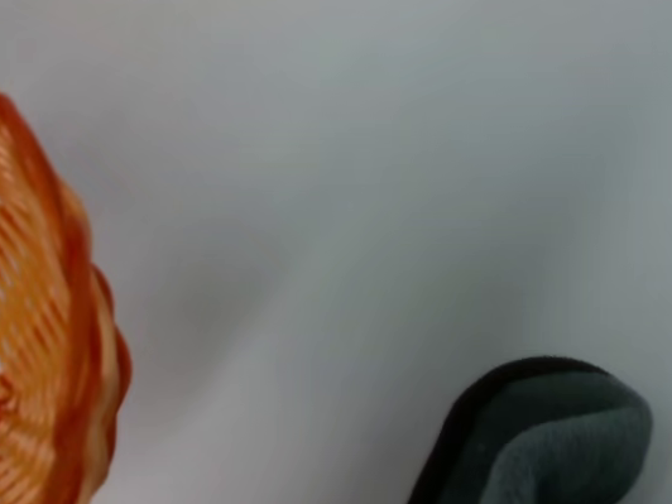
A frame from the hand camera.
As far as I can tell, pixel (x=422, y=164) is 32.4 centimetres from the camera.
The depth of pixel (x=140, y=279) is 32.6 centimetres.
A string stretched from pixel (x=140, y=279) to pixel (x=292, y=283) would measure 6.5 centimetres.
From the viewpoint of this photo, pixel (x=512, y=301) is 30.1 centimetres away.
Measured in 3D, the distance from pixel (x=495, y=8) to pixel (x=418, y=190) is 9.0 centimetres.
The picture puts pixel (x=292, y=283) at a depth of 31.5 centimetres.
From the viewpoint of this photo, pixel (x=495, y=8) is 34.4 centimetres away.
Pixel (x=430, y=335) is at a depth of 30.0 centimetres.
